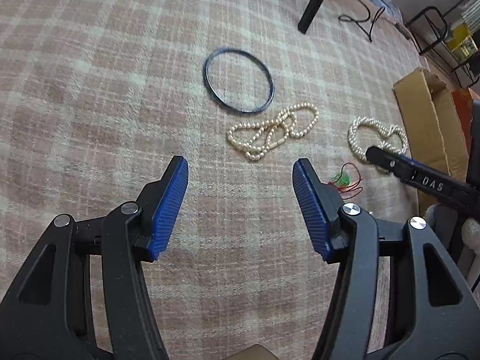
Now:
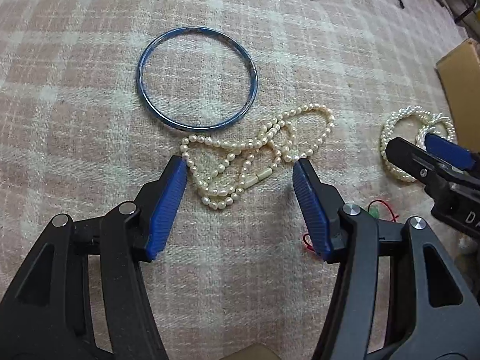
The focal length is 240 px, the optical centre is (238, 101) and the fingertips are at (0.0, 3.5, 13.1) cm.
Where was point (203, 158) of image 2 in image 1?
[246, 129]
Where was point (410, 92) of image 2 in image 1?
[370, 103]
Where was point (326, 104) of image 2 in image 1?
[314, 104]
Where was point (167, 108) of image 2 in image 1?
[224, 97]
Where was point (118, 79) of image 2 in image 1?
[192, 76]
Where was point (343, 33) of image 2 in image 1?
[325, 60]
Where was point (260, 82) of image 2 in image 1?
[275, 88]
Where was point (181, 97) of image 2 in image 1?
[231, 91]
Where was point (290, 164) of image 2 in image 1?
[294, 138]
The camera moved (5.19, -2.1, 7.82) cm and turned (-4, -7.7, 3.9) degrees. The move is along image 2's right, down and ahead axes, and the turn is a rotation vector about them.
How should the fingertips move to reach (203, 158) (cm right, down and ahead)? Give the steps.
In image 1: (246, 129)
Lens distortion: small
Without the rotation = (246, 129) rotated by (4, 7.7, -3.9) degrees = (280, 111)
Shift in x = 280 - 203 = 77 px
Pixels from centre = 280 - 238 = 42 px
Depth = (focal length * move right - pixels from centre * move ahead) / shift = (240 * 5.19 - 42 * 7.82) / 77 = (1245.6 - 328.44) / 77 = 917.16 / 77 = 11.9 cm
Right of the camera ≈ -1.8 cm
Down from the camera ≈ 3.0 cm
Offset = (right, down, depth) - fingertips = (-1.8, 3.0, 11.9) - (0.0, 3.5, 13.1) = (-1.8, -0.5, -1.2) cm
Is that point where the fingertips would close? yes
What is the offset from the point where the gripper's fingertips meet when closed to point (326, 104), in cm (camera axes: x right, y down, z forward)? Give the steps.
In image 1: (314, 104)
Lens distortion: small
Without the rotation = (314, 104) rotated by (4, 7.7, -3.9) degrees = (351, 80)
Shift in x = 351 - 326 = 25 px
Pixels from centre = 351 - 238 = 113 px
Depth = (focal length * move right - pixels from centre * move ahead) / shift = (240 * 5.19 - 113 * 7.82) / 25 = (1245.6 - 883.66) / 25 = 361.94 / 25 = 14.5 cm
Right of the camera ≈ 5.6 cm
Down from the camera ≈ 0.2 cm
Offset = (right, down, depth) - fingertips = (5.6, 0.2, 14.5) - (0.0, 3.5, 13.1) = (5.6, -3.3, 1.4) cm
Is that point where the fingertips would close? no
